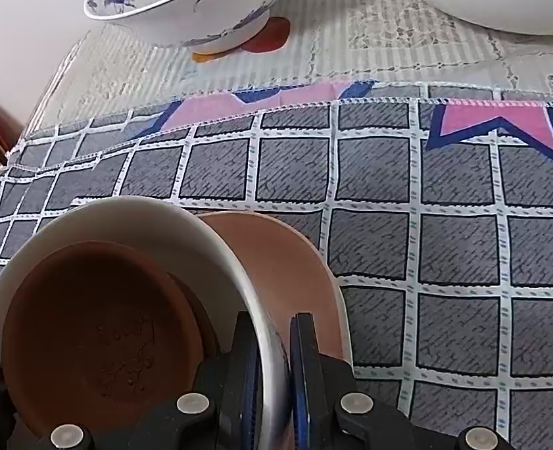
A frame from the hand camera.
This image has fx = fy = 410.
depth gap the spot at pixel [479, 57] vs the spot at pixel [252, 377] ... 13 centimetres
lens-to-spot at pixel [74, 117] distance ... 32 centimetres
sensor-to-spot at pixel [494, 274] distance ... 16 centimetres
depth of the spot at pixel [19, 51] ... 46 centimetres
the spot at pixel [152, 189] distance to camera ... 23 centimetres
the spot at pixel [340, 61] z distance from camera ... 25 centimetres
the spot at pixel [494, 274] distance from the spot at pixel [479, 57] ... 14 centimetres
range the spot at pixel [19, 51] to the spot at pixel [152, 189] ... 44 centimetres
